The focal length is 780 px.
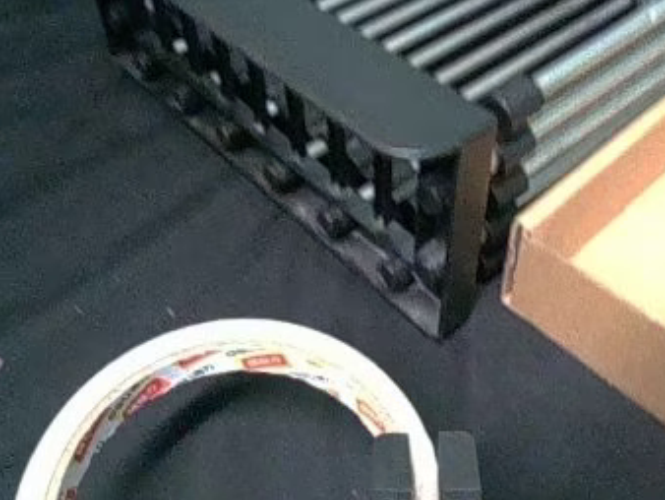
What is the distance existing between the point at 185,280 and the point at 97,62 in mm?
149

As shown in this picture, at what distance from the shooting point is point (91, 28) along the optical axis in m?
0.390

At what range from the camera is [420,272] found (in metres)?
0.238

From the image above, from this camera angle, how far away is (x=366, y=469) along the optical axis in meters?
0.223

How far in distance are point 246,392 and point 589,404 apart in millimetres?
105

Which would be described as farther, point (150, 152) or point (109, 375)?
point (150, 152)

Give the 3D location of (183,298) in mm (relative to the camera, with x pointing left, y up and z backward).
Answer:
(50, -16, -270)

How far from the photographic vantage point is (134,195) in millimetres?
306

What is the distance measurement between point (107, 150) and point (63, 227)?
0.044 m

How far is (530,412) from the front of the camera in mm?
232

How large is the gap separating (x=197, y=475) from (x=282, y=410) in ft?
0.099

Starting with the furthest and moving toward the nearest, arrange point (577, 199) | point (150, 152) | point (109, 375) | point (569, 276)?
point (150, 152) > point (577, 199) > point (569, 276) > point (109, 375)

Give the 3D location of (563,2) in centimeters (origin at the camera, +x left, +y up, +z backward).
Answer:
(-11.5, 12.3, -37.3)

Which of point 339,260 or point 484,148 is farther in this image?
point 339,260

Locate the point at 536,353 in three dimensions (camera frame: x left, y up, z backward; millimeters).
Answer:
(-66, -33, -246)

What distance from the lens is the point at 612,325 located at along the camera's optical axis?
220 millimetres

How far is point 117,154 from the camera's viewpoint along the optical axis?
32.4cm

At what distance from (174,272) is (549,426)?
13.7 centimetres

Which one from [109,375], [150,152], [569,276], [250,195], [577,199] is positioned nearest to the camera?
[109,375]

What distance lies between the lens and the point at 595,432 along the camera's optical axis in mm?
226

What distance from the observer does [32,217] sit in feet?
0.986

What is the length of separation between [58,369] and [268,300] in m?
0.069

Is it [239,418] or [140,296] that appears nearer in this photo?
[239,418]
